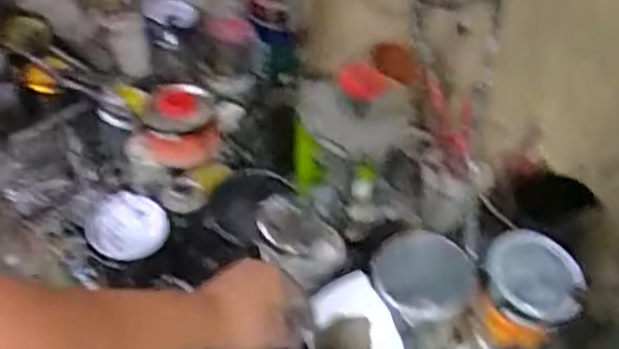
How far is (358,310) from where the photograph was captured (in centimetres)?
73.8

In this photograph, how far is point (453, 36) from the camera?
0.93 meters

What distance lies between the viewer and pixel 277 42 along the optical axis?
3.660 feet

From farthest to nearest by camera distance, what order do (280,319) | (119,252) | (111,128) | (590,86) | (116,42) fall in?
(116,42) > (111,128) > (590,86) > (119,252) > (280,319)

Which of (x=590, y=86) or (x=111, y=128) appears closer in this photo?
(x=590, y=86)

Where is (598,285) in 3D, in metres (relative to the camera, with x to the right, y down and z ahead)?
(0.399, 0.153, 0.939)

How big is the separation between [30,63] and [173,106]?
0.27 m

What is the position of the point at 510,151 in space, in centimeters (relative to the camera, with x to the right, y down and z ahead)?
(27.8, -3.2, 94.5)

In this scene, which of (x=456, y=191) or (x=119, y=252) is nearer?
(x=119, y=252)

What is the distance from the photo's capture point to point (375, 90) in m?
0.71

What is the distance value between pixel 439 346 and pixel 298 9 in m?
0.56

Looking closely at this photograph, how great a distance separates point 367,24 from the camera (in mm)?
1124

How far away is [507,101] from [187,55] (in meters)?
0.46

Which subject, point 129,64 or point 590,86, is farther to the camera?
point 129,64

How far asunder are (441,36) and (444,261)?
11.99 inches

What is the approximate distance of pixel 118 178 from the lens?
1.03 m

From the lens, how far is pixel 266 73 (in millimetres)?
1140

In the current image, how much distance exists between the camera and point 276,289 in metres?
0.65

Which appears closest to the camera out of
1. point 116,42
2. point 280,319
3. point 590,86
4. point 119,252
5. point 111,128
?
point 280,319

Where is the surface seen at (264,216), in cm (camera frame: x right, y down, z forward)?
(-5.6, 5.2, 83.8)

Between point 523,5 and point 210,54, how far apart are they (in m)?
0.46

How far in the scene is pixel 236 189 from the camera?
93.2 centimetres

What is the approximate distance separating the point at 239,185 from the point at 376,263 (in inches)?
8.49
